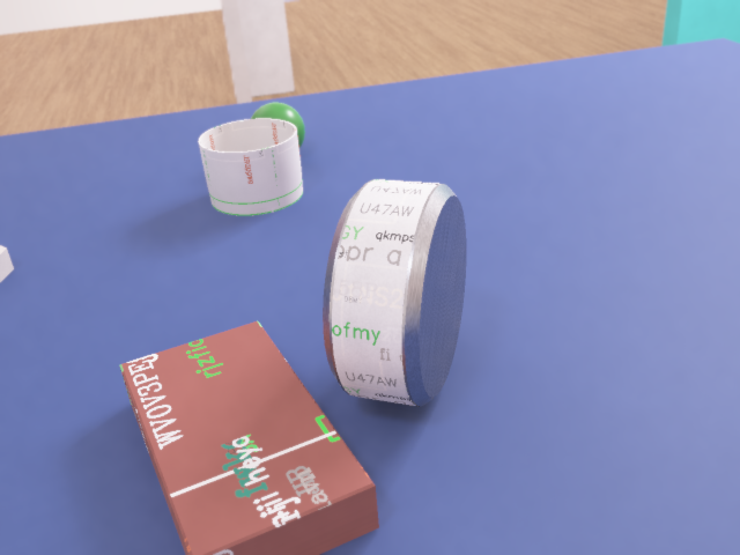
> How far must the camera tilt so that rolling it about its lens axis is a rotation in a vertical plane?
Approx. 30 degrees
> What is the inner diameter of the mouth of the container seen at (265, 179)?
Approx. 2.3 inches
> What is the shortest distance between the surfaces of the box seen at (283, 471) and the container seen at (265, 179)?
Approx. 5.9 inches
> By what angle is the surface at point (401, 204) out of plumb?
Approx. 79 degrees
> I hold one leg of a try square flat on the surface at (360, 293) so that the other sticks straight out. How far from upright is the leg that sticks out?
Approx. 58 degrees
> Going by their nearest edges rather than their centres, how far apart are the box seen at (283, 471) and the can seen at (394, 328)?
Approx. 0.4 inches
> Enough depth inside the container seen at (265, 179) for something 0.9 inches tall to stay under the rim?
Yes
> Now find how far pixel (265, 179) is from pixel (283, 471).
Approx. 9.6 inches
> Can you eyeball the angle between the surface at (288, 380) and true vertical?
Approx. 90 degrees
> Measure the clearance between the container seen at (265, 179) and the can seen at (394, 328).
Approx. 5.8 inches
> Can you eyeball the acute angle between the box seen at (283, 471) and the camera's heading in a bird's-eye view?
Approx. 24 degrees
